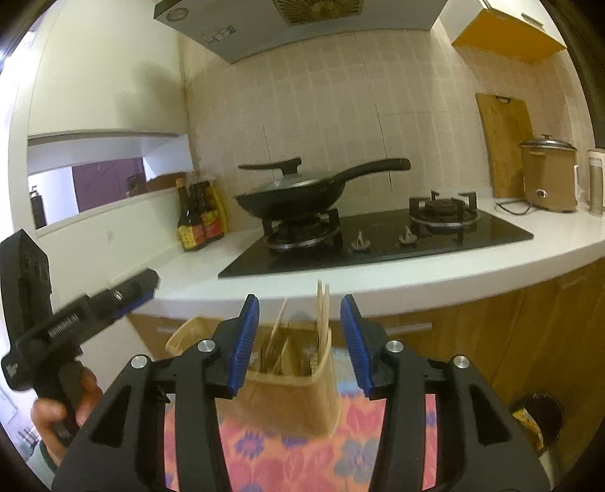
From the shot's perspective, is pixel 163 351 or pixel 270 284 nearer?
pixel 270 284

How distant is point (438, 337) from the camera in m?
0.356

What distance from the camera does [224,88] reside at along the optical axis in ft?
2.638

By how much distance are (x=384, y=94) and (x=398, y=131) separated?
15.8cm

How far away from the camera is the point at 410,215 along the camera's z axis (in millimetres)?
599

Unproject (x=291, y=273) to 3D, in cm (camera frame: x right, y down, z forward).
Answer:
(-2.0, 5.3, 44.8)

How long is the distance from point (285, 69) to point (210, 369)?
3.319 ft

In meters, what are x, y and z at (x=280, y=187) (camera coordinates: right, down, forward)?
(-0.047, -0.127, 0.497)

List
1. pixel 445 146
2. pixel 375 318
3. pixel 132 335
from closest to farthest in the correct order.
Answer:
pixel 375 318
pixel 132 335
pixel 445 146

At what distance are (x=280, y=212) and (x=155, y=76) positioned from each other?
0.853 metres

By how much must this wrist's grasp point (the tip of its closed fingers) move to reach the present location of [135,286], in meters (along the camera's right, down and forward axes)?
(-0.127, -0.006, 0.012)

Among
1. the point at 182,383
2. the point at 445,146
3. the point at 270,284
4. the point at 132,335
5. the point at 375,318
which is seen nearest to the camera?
the point at 182,383

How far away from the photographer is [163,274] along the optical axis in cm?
60.2

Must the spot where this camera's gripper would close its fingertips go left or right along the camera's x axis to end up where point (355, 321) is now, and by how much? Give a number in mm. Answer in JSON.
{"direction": "right", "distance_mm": 23}

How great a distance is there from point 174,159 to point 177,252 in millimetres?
473

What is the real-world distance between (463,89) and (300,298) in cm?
101.6

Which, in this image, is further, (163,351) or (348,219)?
(348,219)

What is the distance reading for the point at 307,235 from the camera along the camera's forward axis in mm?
609

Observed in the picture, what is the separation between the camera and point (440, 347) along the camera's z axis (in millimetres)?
364

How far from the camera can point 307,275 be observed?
425 mm

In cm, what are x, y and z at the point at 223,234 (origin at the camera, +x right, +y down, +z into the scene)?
(-32.3, -4.6, 91.8)

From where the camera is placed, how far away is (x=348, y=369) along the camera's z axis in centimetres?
32.0

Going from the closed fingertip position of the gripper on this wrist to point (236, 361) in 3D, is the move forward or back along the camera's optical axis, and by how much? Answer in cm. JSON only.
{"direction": "back", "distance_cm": 5.3}

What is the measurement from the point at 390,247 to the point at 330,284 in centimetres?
16.5

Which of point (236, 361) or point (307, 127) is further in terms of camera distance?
point (307, 127)

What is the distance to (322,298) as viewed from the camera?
218 mm

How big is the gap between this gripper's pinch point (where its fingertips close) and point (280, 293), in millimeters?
257
